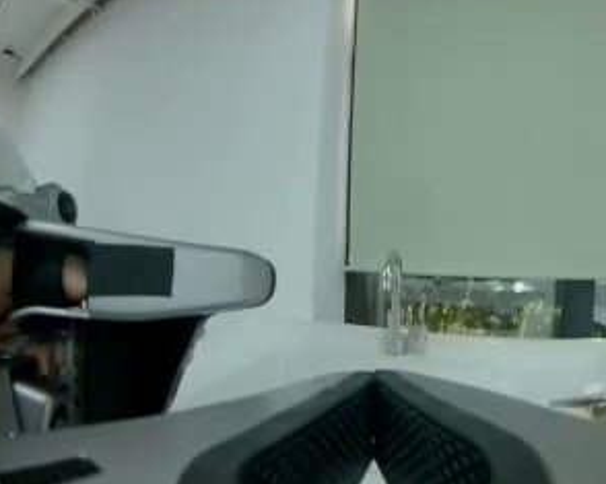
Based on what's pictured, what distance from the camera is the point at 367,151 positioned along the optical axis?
3.241ft

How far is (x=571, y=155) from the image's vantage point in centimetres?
65.4

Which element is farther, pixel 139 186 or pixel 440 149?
pixel 139 186

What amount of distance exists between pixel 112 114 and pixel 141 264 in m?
1.754

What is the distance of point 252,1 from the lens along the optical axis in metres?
1.024

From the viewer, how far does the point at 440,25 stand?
84.1 cm

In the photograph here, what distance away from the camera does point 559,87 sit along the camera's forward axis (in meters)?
0.657

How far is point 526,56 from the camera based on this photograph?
0.702m

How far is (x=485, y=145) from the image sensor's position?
31.07 inches

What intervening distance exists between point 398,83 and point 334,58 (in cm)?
23.0

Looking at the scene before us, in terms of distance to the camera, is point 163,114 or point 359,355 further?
point 163,114

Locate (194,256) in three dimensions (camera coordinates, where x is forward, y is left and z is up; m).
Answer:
(0.142, 0.049, -0.007)

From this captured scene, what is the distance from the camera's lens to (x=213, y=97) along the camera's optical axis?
1.088m

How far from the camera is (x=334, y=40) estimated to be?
0.916m

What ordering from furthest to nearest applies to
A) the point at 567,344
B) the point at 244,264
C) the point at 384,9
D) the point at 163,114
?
1. the point at 163,114
2. the point at 384,9
3. the point at 567,344
4. the point at 244,264

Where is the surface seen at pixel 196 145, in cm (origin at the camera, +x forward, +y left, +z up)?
(111.9, 39.7, 34.6)

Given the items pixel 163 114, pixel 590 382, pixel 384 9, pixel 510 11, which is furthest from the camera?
pixel 163 114

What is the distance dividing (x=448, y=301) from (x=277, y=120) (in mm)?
938

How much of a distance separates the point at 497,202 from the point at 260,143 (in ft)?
2.471

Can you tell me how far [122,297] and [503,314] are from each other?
4.188ft

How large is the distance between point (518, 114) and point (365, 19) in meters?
0.668

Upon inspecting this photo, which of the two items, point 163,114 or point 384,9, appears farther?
point 163,114

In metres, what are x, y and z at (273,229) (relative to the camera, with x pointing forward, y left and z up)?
(0.946, 0.090, 0.036)
